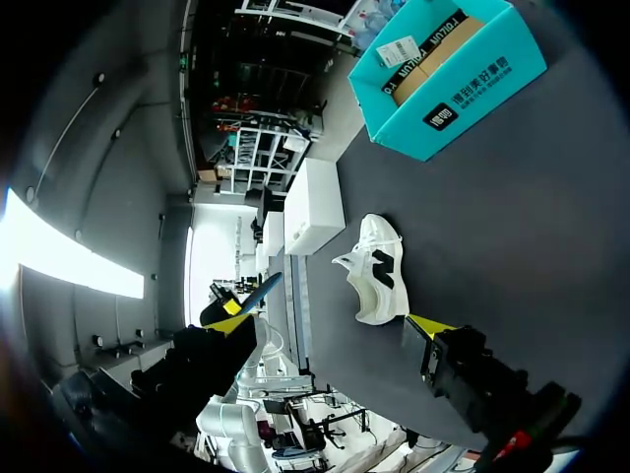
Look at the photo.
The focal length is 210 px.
Q1. Tell me the distance from the viewpoint to the surface at column 355, row 236. Answer in m. Leave out the unit.
A1. 0.70

Q2. Tell me the distance from the viewpoint to the surface at column 497, row 158. Answer in m. Leave out the unit.
A2. 0.25

Q3. How far does the surface at column 241, row 100 sit from the surface at column 355, row 236? Answer in m. Leave out the unit.
A3. 3.50

Q4. What's nearer the camera in this picture, the surface at column 241, row 100 or the surface at column 197, row 288?
A4. surface at column 241, row 100

Q5. Report the depth value at the surface at column 290, row 372. Answer in m. Leave out the unit.
A5. 2.20

Q6. Check the photo: how much farther is the surface at column 195, row 203 than the surface at column 159, row 206? Answer in m. Leave out the unit.
A6. 0.74

